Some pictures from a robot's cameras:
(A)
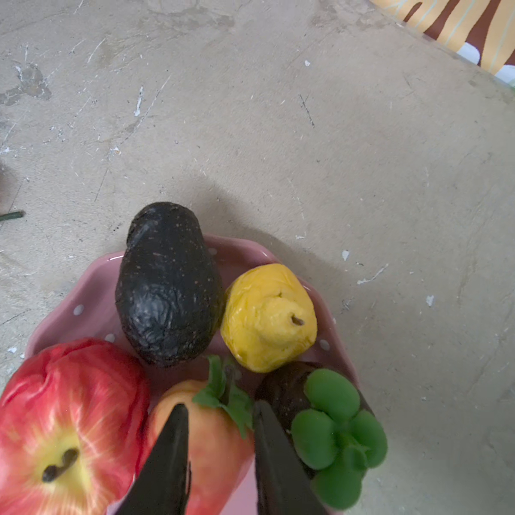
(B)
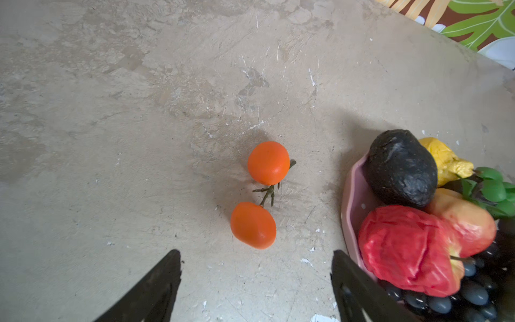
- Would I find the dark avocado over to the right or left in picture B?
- right
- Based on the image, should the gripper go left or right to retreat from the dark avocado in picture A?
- right
